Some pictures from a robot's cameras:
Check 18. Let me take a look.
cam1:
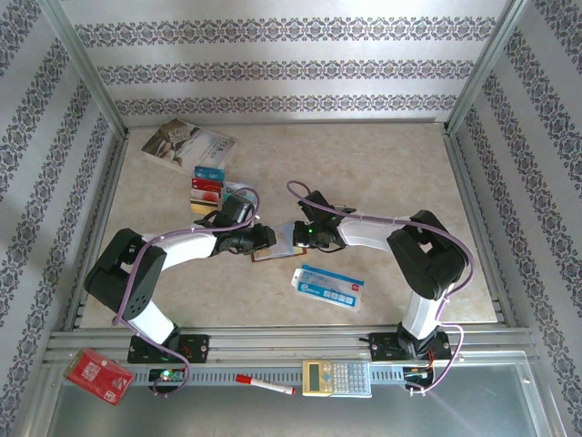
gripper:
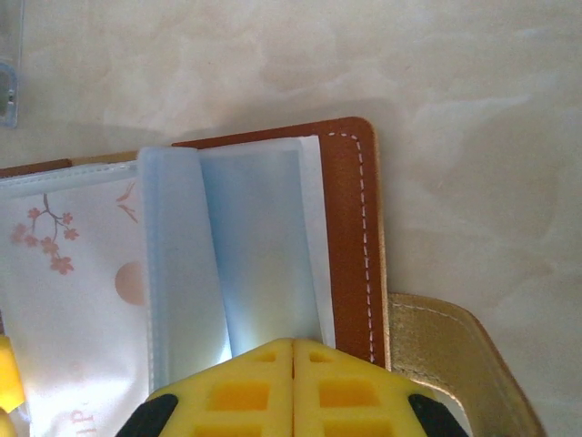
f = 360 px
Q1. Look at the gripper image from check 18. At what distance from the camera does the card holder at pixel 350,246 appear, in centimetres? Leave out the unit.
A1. 8.2

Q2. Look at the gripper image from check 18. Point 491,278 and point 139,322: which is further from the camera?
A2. point 139,322

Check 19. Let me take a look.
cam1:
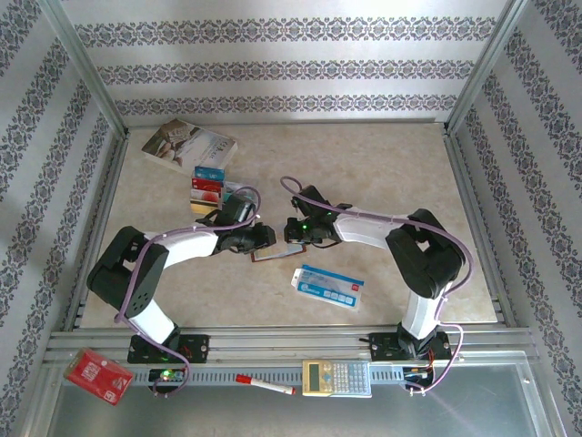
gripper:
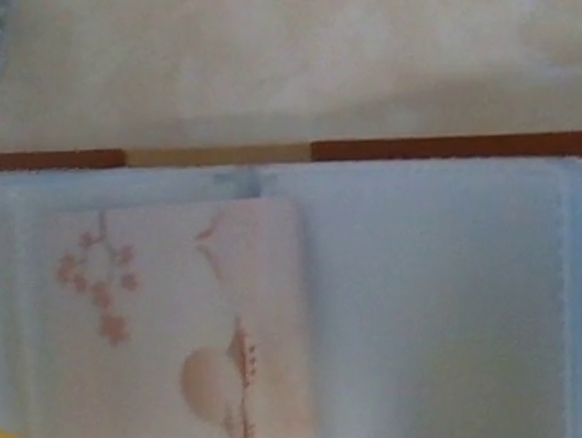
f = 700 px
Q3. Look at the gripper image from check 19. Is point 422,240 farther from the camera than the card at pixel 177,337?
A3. no

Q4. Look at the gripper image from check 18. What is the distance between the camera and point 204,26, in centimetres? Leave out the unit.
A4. 9.8

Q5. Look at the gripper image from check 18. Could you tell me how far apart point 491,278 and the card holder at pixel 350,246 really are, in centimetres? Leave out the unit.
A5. 3.1

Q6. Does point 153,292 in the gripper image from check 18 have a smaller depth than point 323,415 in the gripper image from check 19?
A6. yes

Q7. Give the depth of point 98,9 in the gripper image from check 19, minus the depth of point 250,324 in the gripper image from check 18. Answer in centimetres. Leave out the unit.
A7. 4.4

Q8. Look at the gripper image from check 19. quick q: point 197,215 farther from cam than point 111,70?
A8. no

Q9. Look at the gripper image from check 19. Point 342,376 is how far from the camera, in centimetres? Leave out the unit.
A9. 10.4

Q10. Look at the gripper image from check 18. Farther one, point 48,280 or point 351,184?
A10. point 48,280

